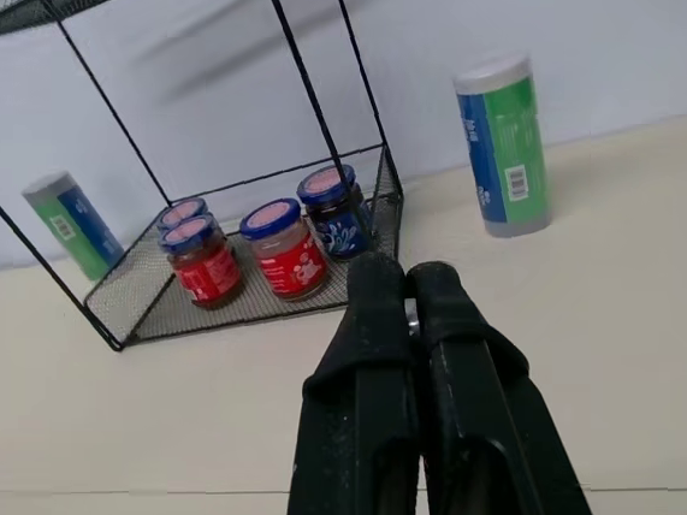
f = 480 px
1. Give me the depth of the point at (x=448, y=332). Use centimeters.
I'd say 7.1 centimeters.
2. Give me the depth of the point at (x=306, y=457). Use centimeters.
I'd say 6.1 centimeters.
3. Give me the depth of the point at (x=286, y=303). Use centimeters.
I'd say 43.7 centimeters.
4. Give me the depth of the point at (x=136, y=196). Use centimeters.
I'd say 65.0 centimeters.
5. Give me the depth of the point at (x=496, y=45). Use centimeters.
I'd say 47.2 centimeters.
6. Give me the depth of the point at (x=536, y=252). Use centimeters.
I'd say 38.6 centimeters.
